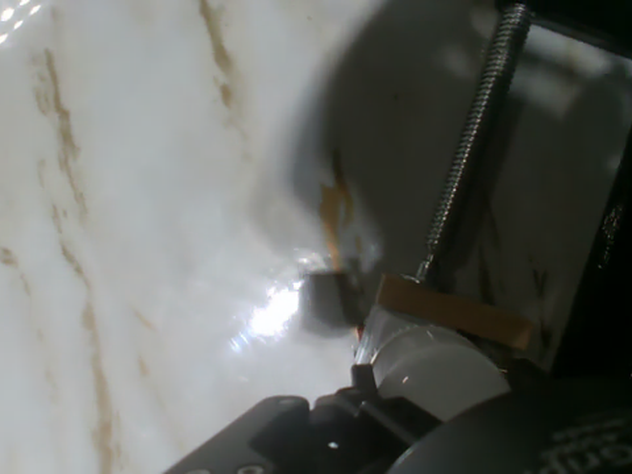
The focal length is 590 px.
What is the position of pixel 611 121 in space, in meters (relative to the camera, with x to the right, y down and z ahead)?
(0.154, -0.060, 0.306)

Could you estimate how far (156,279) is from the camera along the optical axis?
1.026 feet

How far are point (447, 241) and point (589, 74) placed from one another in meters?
0.115

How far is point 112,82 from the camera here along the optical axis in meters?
0.314

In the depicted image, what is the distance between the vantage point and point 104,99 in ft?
1.029

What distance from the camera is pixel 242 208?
12.27 inches

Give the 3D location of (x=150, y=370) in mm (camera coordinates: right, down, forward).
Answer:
(-86, 69, 313)

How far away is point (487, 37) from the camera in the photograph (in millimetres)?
308

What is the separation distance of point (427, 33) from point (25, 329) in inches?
10.18

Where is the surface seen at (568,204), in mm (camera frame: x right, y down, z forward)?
(132, -17, 307)

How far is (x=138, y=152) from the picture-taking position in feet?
1.027

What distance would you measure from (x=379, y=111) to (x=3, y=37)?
0.198 m

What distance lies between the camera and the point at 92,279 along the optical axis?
1.029ft

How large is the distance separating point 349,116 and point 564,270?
0.138 m

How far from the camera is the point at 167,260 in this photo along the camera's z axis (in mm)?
313

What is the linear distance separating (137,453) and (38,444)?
2.01 inches

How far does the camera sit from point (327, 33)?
311 millimetres

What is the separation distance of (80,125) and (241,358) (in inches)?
5.76
